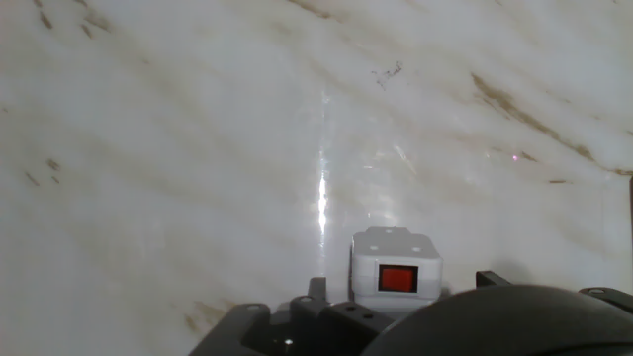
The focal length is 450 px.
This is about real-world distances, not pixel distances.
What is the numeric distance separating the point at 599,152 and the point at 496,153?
68mm

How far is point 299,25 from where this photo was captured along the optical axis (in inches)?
12.65

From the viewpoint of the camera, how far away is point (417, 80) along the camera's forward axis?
0.311m

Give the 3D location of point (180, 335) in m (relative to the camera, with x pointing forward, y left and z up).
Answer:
(0.281, 0.089, -0.098)

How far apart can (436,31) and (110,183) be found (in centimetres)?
24.8

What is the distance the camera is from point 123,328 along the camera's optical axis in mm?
283

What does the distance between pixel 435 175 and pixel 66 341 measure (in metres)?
0.259

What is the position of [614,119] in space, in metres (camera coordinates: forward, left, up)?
(0.302, -0.196, 0.041)

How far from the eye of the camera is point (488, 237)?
288 mm

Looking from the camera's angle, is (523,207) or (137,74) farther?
(137,74)

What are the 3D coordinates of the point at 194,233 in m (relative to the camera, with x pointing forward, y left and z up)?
(0.294, 0.084, -0.035)

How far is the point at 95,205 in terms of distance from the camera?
299 mm

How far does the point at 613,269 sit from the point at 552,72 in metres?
0.135

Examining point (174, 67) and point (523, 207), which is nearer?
point (523, 207)

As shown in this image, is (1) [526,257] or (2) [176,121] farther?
(2) [176,121]

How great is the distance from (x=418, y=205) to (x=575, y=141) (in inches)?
4.45

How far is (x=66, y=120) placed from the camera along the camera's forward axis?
31.0cm

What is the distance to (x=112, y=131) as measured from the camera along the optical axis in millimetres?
308

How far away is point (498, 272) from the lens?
0.933 feet

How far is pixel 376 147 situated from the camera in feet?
0.992

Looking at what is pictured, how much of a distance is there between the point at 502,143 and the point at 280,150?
15.0 cm
